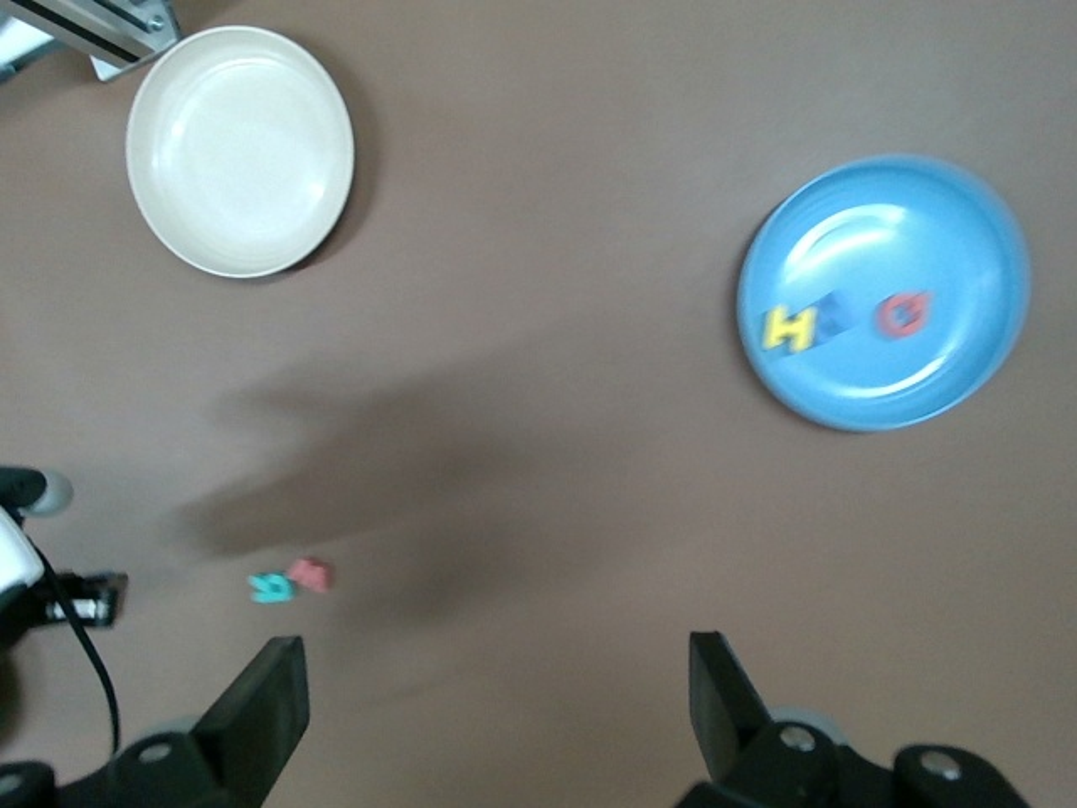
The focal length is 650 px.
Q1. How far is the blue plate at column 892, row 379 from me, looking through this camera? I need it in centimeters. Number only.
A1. 49.8

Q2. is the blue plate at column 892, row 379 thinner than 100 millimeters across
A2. No

